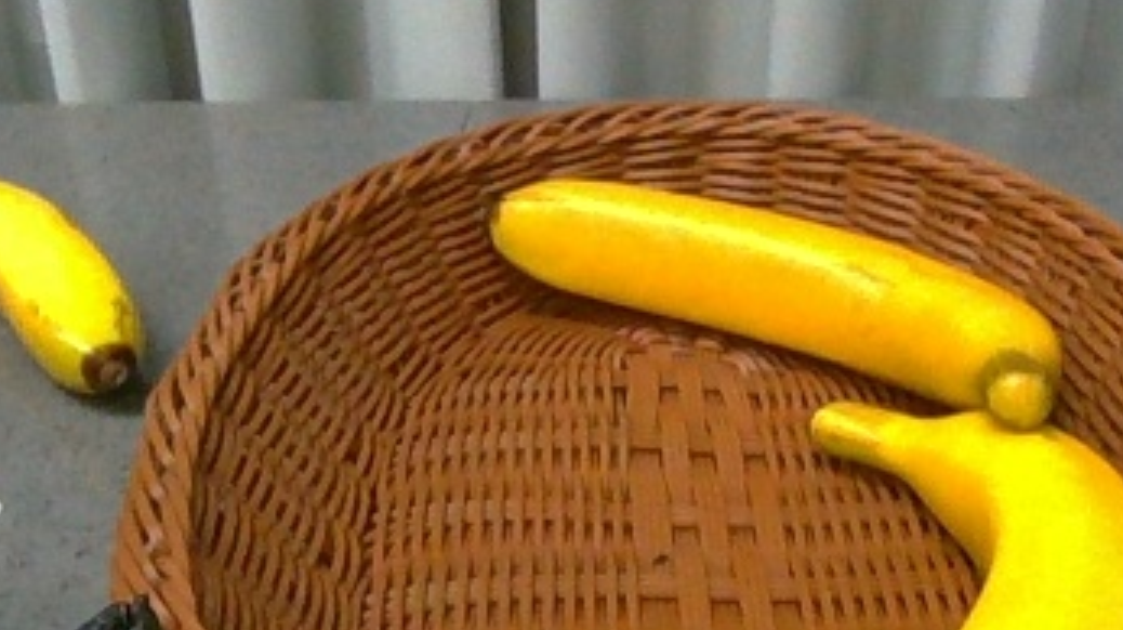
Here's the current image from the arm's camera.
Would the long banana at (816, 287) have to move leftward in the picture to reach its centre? yes
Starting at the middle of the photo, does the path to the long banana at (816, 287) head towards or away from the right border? towards
